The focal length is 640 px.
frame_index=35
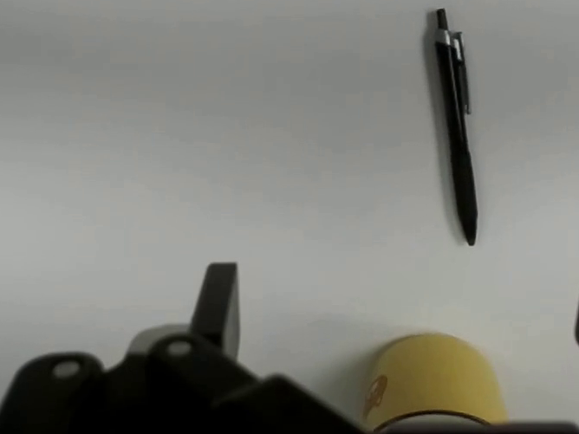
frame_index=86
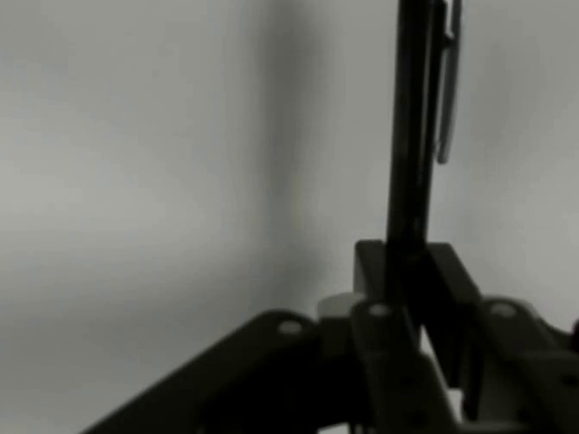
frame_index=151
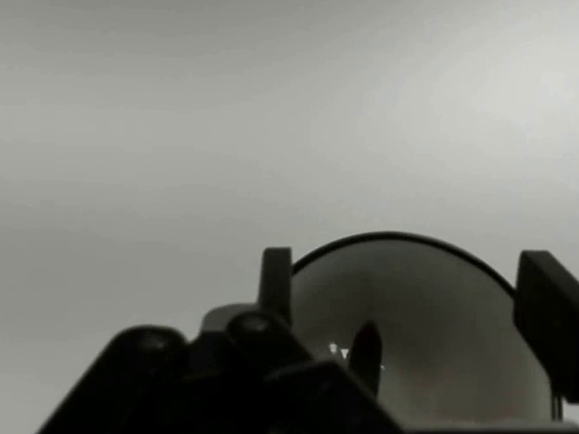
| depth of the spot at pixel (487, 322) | 19.0 centimeters. |
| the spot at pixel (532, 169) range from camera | 29.6 centimeters. |
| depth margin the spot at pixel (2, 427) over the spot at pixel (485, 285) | 6.2 centimeters. |
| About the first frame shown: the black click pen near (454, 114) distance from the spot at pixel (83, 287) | 27.2 centimeters. |
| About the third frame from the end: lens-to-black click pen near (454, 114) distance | 35.2 centimeters. |
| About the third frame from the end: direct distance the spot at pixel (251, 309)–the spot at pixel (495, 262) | 16.0 centimeters. |
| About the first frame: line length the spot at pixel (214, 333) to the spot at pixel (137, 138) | 28.7 centimeters. |
